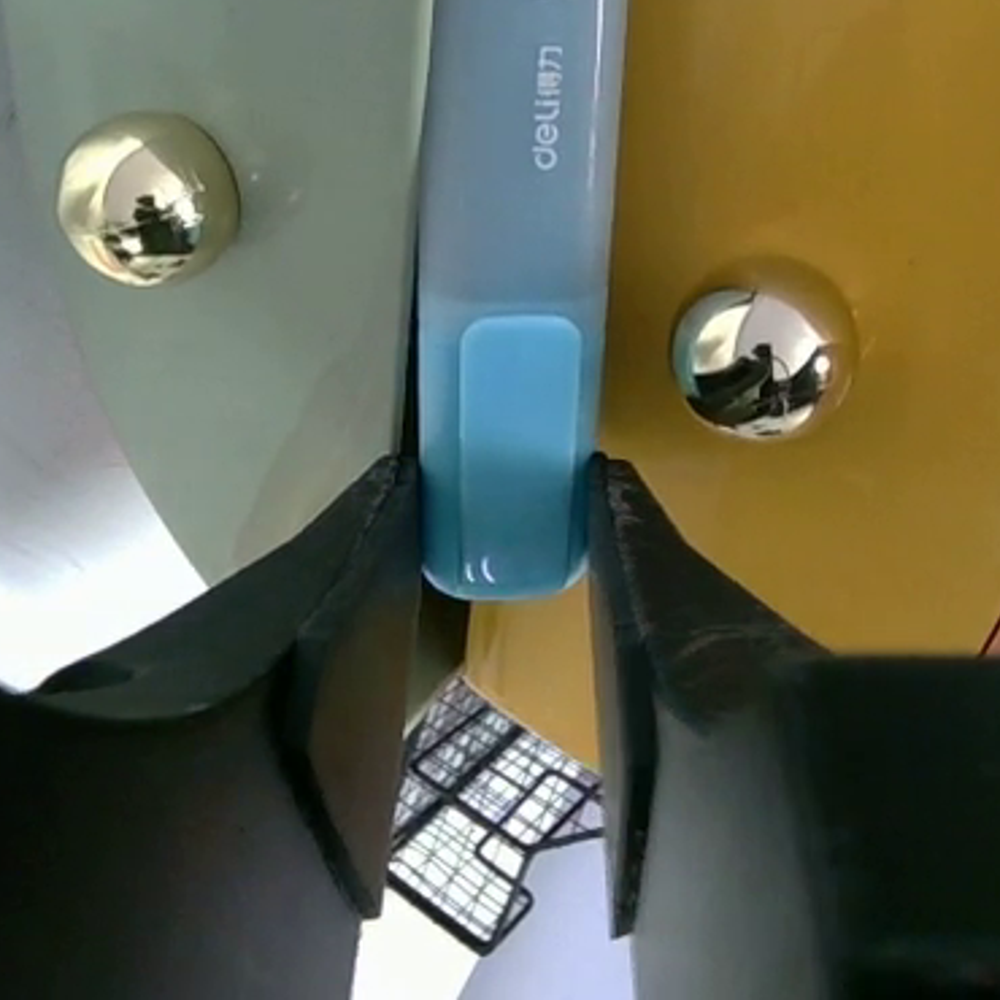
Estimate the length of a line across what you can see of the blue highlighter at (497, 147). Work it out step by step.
True span ≈ 2.2 cm
Edges: (421, 142), (616, 155)
Span in pixels = √((616 − 421)² + (155 − 142)²) = 195 px
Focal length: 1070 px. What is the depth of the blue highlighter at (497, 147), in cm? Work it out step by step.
Depth = focal length × true span / span in pixels = 1070 × 2.2 / 195 = 12.1 cm
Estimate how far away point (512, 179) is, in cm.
12.0
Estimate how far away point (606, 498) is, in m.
0.123
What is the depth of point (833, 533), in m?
0.148
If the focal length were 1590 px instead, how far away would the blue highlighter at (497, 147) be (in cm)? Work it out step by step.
Depth = focal length × true span / span in pixels = 1590 × 2.2 / 195 = 17.9 cm
